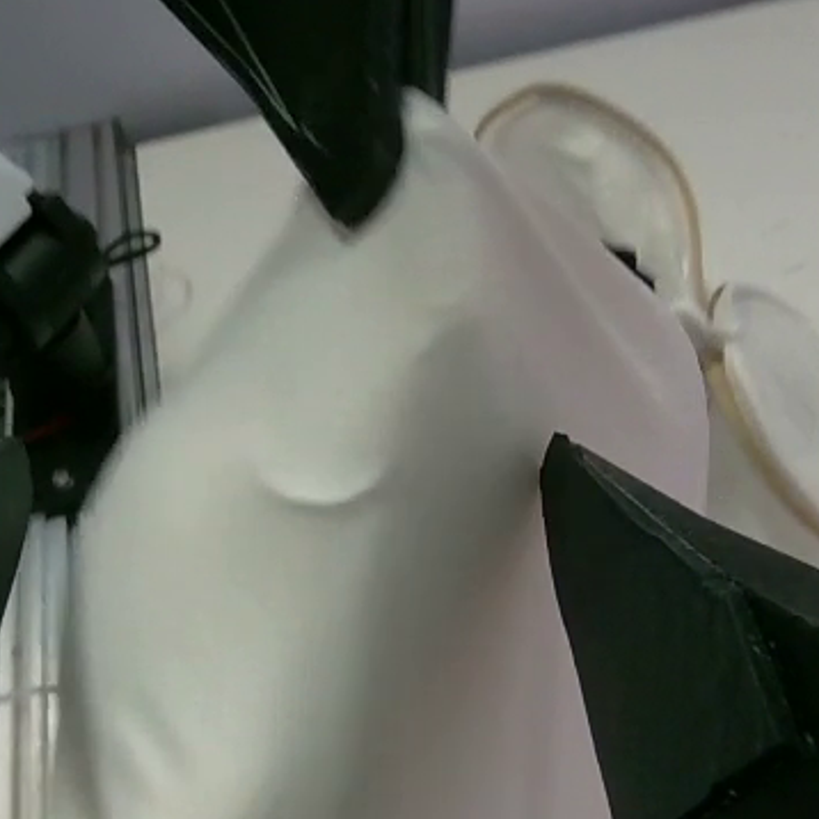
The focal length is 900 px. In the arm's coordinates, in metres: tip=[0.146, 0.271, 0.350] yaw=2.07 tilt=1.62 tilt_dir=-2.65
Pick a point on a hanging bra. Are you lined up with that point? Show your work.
Hanging bra: at (364, 559)
Spot straight below the gripper: (281, 459)
Gap right in the image ≈ 0.013 m
Gap up in the image ≈ -0.023 m
Image right, in the arm's axes = (cos(yaw), sin(yaw)) = (cos(2.07), sin(2.07)) = (-0.479, 0.878)
Image up, in the arm's axes = (-sin(yaw), cos(yaw)) = (-0.878, -0.479)
Move = gap right × image right + gap up × image up = 0.013 × (-0.479, 0.878) + (-0.023) × (-0.878, -0.479) = (0.014, 0.022) m
New position = tip + move = (0.146, 0.271) + (0.014, 0.022) = (0.160, 0.293) m
Length of the move = √(0.014² + 0.022²) = 0.026 m
Lined up (within 0.02 m)? 0.026 ≥ 0.02, so no
